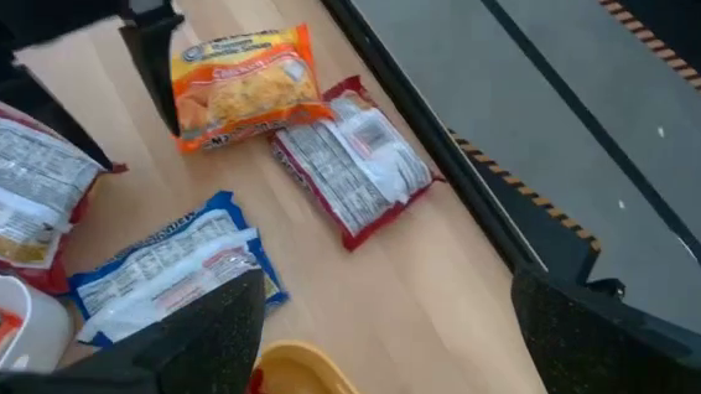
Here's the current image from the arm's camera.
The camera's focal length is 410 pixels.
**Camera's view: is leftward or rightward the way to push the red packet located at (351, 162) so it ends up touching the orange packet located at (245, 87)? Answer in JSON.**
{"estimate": "leftward"}

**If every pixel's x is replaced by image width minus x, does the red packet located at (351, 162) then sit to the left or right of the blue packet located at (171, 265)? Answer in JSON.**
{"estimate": "left"}

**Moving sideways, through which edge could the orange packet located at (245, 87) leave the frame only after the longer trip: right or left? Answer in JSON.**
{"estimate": "right"}

